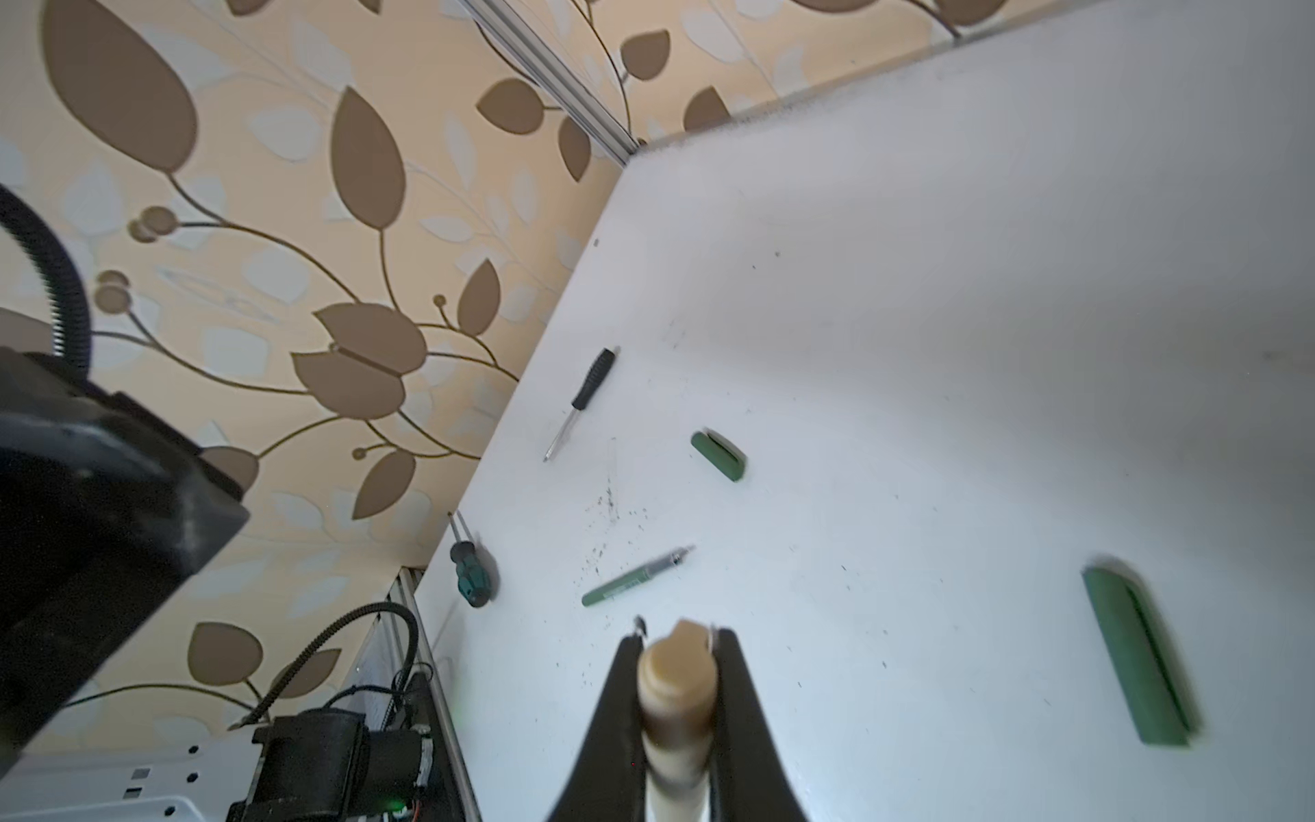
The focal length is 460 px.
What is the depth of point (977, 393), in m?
0.26
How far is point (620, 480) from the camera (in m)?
0.44
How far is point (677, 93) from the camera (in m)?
0.62
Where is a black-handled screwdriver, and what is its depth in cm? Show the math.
Position in the image: (605, 361)
Opposite edges: (543, 460), (611, 349)
Size in pixels = √((611 - 543)² + (460 - 349)²) = 130 px
Real size ≈ 14.9 cm
Distance from the camera = focal length · real size / size in pixels = 460 · 14.9 / 130 = 52.7 cm
